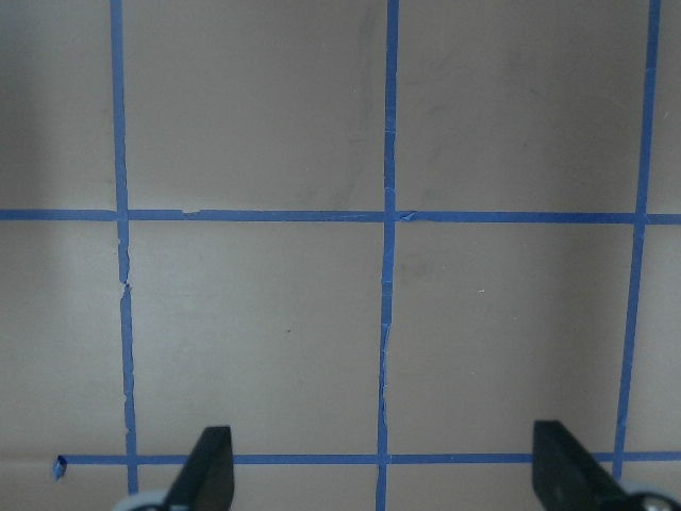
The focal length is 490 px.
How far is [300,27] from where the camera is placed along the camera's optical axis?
1.411 ft

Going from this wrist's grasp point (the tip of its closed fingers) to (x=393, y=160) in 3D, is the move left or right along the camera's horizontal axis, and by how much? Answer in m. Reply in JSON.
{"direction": "right", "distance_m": 0.034}

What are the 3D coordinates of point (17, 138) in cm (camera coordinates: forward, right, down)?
(43.5, -28.7, -10.5)

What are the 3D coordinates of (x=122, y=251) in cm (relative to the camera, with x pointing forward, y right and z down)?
(45.0, -20.0, -0.5)

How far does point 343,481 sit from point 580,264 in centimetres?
31.0

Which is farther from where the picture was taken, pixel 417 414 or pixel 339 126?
pixel 417 414

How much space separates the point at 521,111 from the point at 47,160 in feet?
1.40

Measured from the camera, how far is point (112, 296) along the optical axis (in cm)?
45.5

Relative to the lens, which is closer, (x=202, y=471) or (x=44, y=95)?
(x=202, y=471)

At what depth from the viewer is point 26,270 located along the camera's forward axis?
45.0 centimetres

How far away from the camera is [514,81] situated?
441 mm

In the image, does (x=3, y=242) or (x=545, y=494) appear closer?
(x=545, y=494)

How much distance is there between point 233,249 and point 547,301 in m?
0.30

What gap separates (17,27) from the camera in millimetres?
424

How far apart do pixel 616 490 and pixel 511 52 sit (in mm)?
411

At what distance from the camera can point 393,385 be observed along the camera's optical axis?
475 millimetres

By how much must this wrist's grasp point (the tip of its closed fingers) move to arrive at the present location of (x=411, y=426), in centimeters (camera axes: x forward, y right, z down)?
(32.0, 5.5, 10.7)

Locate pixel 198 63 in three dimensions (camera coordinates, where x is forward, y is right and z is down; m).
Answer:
(0.432, -0.126, -0.169)

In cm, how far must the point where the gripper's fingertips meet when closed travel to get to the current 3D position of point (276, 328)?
31.3

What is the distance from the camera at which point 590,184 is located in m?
0.45

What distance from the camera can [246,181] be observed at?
0.45 metres

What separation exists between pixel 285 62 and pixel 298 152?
79 mm

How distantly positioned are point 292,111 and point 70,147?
199mm

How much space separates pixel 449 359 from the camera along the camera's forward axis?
473mm

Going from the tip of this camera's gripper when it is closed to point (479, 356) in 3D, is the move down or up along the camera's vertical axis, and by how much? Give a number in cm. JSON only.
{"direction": "down", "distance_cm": 3.7}
